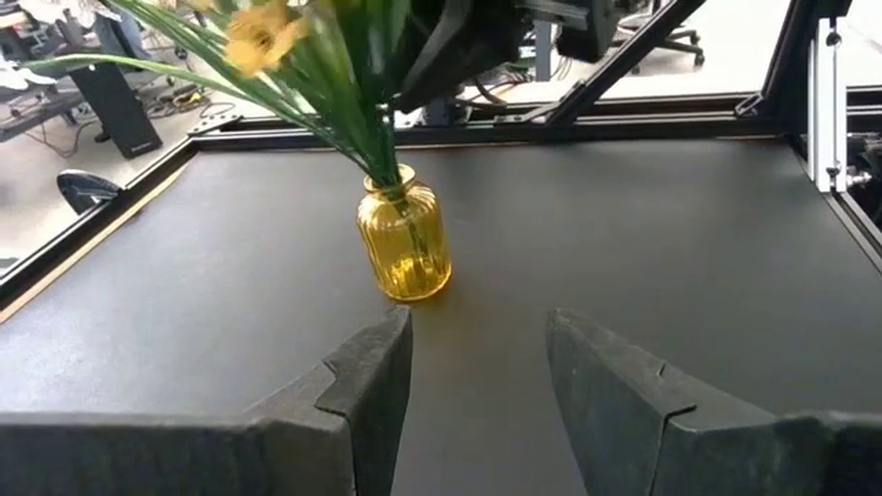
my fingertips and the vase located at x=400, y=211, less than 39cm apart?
Yes
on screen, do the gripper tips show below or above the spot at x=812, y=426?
Above
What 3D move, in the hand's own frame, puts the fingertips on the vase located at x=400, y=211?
Left: 4.0cm, down: 2.3cm, forward: 19.8cm
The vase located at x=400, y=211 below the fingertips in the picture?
No
